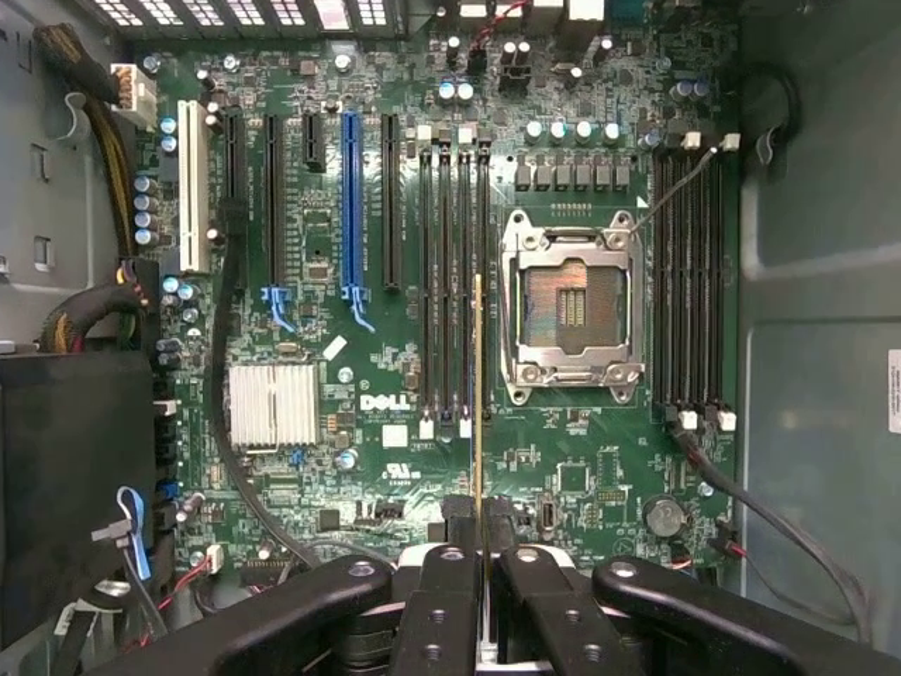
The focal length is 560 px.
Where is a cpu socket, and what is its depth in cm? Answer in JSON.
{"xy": [570, 295], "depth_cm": 29.6}
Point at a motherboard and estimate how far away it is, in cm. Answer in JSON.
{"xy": [496, 147], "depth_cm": 29.6}
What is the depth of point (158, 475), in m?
0.286
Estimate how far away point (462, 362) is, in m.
0.297
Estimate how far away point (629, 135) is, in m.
0.296
